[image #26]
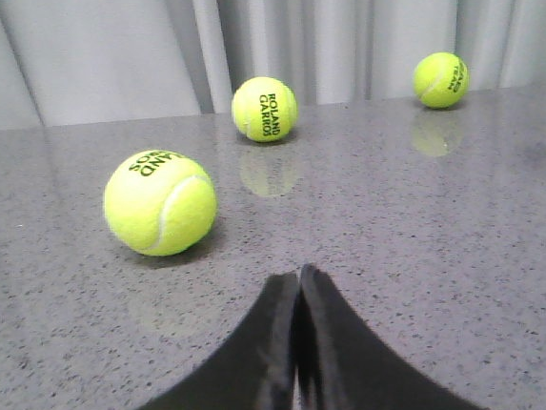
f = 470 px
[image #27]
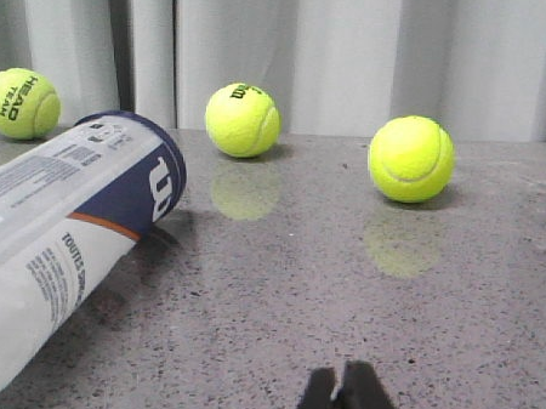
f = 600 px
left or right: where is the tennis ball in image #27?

Right

